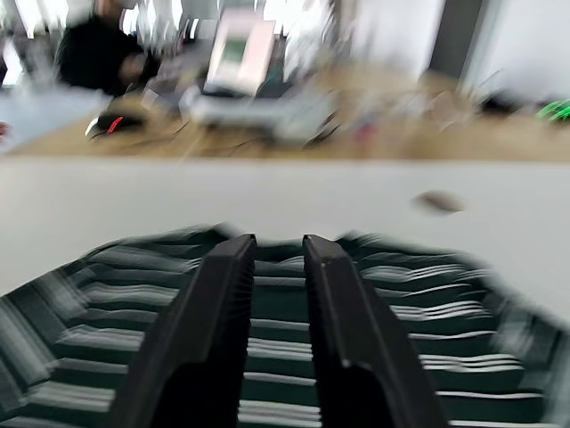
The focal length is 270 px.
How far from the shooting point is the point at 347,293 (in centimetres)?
6.3

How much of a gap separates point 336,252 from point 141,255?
21.7 centimetres

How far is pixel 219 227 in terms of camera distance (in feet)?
0.880

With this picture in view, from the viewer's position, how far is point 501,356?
170mm

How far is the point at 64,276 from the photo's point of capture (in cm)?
22.0

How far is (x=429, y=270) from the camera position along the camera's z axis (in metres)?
0.227

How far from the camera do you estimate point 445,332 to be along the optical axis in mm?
183

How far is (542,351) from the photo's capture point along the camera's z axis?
17.1cm

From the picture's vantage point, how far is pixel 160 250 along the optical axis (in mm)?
243

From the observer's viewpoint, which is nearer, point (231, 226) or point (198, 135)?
point (231, 226)

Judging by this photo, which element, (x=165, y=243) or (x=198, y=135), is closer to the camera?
(x=165, y=243)

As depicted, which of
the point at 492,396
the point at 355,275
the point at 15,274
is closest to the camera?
the point at 355,275

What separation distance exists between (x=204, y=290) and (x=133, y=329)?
0.159 meters

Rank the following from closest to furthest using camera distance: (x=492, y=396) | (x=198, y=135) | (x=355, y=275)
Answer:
(x=355, y=275) → (x=492, y=396) → (x=198, y=135)

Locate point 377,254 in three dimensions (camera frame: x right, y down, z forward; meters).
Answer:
(0.081, 0.023, 0.241)

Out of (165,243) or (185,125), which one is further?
(185,125)

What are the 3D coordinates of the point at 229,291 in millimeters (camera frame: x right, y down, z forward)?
(-13, 14, 63)

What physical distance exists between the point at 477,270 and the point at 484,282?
0.041 feet

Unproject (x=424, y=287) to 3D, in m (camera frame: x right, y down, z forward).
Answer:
(0.109, 0.046, 0.213)

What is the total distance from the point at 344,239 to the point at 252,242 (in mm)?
183

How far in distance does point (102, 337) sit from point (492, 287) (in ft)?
0.946

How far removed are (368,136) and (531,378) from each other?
0.384 metres

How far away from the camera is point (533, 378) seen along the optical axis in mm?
158
